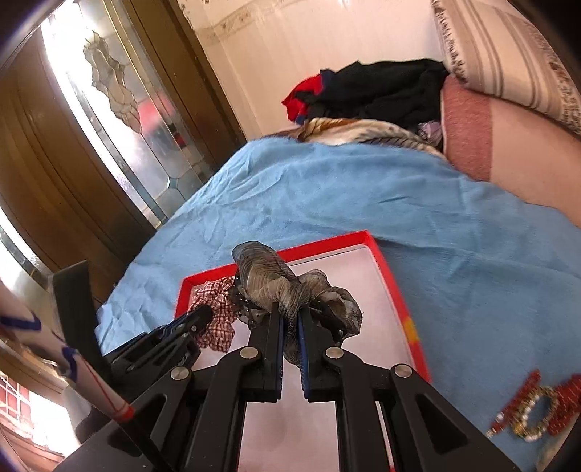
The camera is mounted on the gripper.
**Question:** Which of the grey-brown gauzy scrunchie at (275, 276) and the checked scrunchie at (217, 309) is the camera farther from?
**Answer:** The checked scrunchie.

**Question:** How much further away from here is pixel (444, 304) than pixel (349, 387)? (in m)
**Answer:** 0.14 m.

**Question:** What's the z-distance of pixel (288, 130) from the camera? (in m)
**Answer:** 0.51 m.

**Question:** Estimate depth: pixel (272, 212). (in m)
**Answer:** 0.39 m.

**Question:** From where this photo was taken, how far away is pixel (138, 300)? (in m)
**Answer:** 0.35 m.

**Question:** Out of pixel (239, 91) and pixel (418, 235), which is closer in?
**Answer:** Pixel (418, 235).

